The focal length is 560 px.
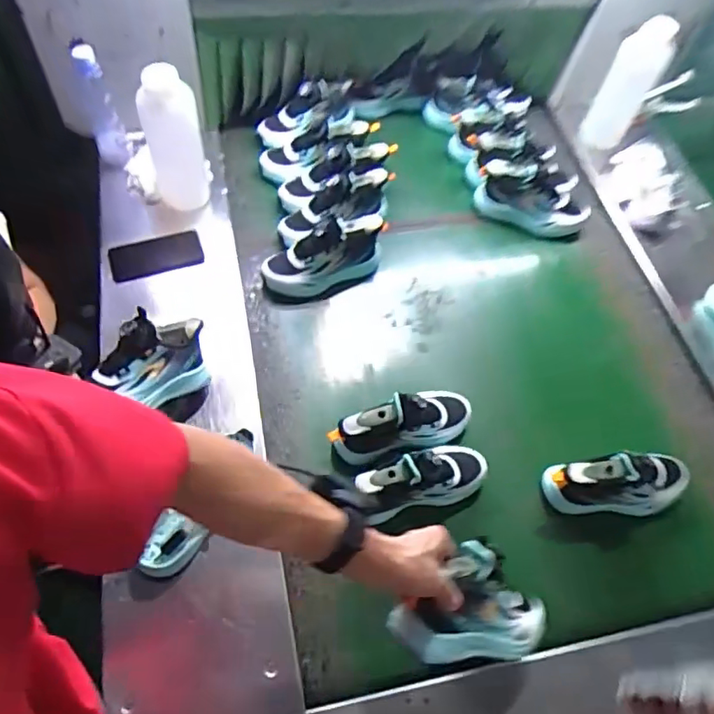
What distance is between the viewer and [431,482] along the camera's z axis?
783mm

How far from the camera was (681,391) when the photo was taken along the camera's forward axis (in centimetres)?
103.5

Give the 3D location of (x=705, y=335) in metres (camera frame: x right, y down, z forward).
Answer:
(0.657, -0.040, 1.077)

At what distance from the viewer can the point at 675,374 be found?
1.05 m

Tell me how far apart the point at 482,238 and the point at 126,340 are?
0.74 m

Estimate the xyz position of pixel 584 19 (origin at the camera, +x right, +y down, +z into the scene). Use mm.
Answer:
(463, -686, 1170)

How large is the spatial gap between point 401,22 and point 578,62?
421 mm

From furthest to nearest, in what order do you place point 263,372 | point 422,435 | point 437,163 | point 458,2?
point 437,163, point 458,2, point 263,372, point 422,435

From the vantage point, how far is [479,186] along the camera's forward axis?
46.03 inches

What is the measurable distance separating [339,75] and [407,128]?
22.2 centimetres

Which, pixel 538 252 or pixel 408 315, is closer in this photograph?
pixel 408 315

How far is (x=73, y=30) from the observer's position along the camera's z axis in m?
1.03

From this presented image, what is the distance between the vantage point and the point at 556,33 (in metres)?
1.19

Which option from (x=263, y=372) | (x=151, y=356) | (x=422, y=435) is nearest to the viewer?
(x=151, y=356)

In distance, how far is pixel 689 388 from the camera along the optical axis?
1.04 m

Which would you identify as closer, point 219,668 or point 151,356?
point 219,668

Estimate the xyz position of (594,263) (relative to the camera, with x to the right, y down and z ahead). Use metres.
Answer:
(0.476, -0.188, 1.145)

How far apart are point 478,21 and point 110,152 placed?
0.78 metres

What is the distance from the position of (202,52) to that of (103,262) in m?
0.47

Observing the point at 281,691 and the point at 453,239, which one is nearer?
the point at 281,691

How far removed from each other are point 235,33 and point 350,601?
1.02 m

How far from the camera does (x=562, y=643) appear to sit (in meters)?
0.76

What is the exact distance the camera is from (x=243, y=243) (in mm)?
1108
